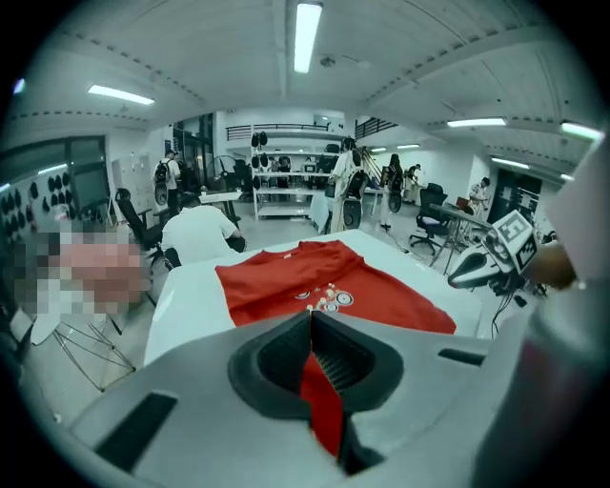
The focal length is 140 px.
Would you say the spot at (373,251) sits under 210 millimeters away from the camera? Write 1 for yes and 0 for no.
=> 0
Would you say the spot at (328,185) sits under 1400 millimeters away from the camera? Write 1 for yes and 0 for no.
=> 0
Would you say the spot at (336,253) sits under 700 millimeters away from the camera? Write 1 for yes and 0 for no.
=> 1
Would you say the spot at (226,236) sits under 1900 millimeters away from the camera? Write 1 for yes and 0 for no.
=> 1
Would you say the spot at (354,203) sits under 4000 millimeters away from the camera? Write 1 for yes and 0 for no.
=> 1
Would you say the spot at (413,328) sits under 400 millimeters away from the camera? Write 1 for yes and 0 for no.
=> 1
